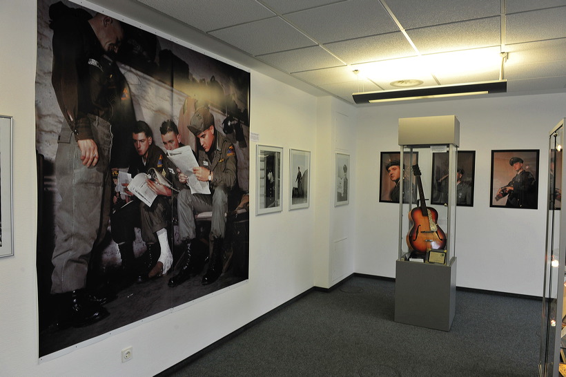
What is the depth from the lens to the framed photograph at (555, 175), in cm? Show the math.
Edge pixels: (556, 149), (554, 209)
Actual size parallel to the image plane: about 39.8 cm
Size in the image = sqrt((556 - 554)^2 + (209 - 149)^2) = 60 px
Focal length: about 390 px
Depth = focal length * actual size / size in the image = 390 * 39.8 / 60 = 258.7 cm
